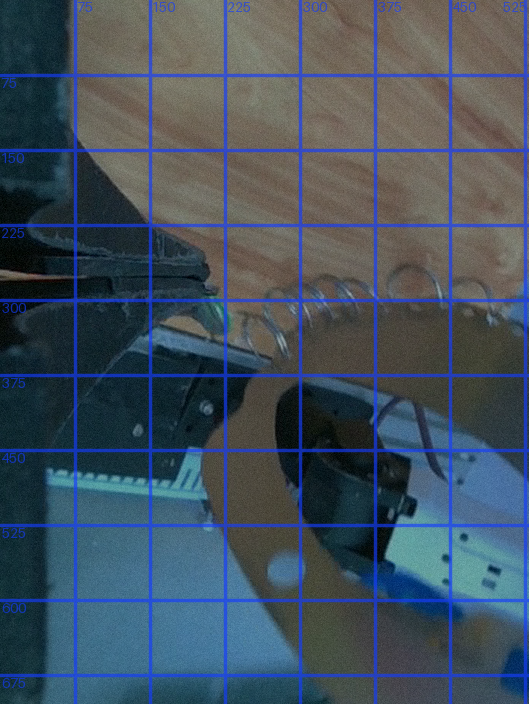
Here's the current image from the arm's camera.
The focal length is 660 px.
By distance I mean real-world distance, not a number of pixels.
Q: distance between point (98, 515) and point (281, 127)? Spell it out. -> Twelve inches.
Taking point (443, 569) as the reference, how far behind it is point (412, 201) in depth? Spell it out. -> Four inches.
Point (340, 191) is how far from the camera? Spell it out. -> Twenty inches.
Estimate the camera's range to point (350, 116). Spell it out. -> Nineteen inches.
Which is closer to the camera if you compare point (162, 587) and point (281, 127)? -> Point (281, 127).
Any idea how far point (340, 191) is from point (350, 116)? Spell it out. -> Two inches.
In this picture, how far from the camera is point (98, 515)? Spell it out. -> Twenty inches.
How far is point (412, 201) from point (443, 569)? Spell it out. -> Eleven inches.
